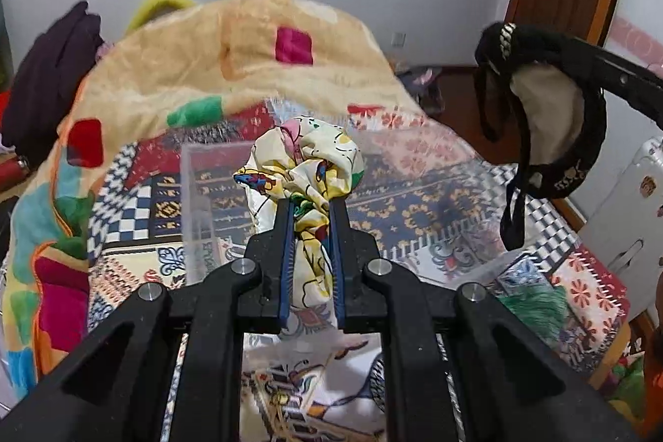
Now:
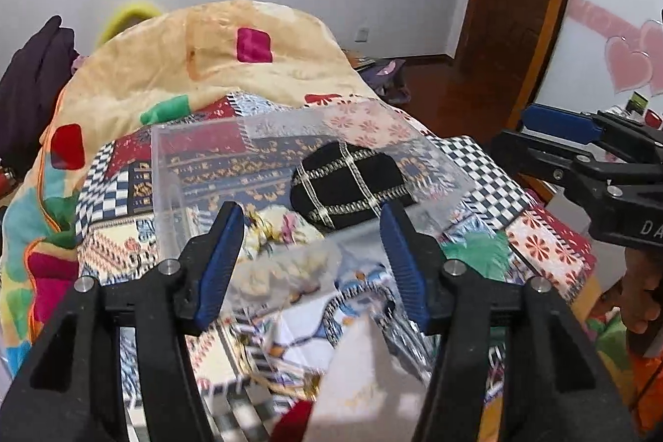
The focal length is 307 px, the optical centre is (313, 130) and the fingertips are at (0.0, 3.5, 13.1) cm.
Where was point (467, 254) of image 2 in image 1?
[525, 307]
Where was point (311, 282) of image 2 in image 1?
[358, 337]
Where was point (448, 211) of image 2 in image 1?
[502, 253]
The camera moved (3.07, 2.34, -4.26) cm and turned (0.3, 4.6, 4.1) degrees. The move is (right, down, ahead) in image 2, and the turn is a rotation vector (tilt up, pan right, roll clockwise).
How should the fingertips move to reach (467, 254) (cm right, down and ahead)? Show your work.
Same point in image 1: (525, 307)
Lens distortion: too large to triangulate
Depth: about 20.6 cm
Right of the camera: about 12.2 cm
Down from the camera: about 9.8 cm
Offset = (right, down, depth) - fingertips = (12.2, 9.8, 20.6) - (0.0, 3.5, 13.1) = (12.2, 6.3, 7.5) cm
Between the fingers? no
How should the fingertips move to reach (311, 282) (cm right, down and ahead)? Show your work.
Same point in image 1: (358, 337)
Lens distortion: too large to triangulate
Depth: about 22.1 cm
Right of the camera: about -0.1 cm
Down from the camera: about 12.0 cm
Offset = (right, down, depth) - fingertips = (-0.1, 12.0, 22.1) - (0.0, 3.5, 13.1) = (-0.1, 8.5, 9.0) cm
Between the fingers? no
